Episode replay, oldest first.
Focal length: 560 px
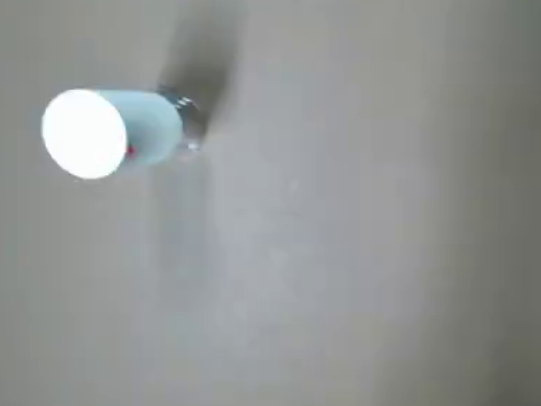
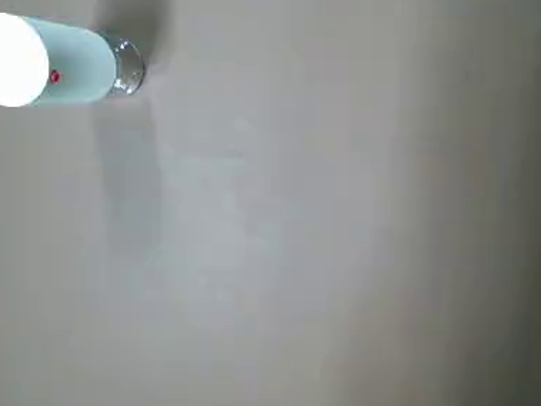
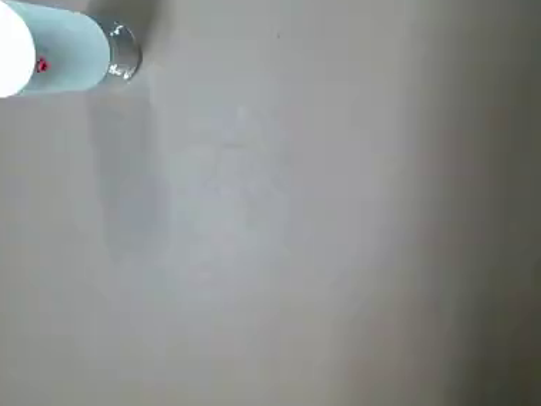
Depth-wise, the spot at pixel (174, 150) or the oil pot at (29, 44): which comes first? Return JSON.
{"answer": "oil pot at (29, 44)"}
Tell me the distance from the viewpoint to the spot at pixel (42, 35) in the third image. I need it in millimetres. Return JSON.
{"answer_mm": 373}
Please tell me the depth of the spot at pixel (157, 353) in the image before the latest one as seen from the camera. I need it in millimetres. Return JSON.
{"answer_mm": 620}
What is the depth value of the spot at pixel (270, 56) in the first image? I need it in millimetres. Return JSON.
{"answer_mm": 537}
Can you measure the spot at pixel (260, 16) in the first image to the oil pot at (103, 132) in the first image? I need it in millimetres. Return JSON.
{"answer_mm": 216}
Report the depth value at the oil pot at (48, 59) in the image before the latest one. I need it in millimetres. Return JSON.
{"answer_mm": 388}
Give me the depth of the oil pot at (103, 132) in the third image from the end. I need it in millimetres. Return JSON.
{"answer_mm": 391}
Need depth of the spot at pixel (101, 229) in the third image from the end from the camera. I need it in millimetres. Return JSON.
{"answer_mm": 600}
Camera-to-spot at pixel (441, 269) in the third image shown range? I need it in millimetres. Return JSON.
{"answer_mm": 539}
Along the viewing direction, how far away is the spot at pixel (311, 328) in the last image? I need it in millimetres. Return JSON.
{"answer_mm": 574}
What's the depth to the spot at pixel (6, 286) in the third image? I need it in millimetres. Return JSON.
{"answer_mm": 610}
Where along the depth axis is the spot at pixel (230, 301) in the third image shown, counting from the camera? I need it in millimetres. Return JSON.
{"answer_mm": 579}
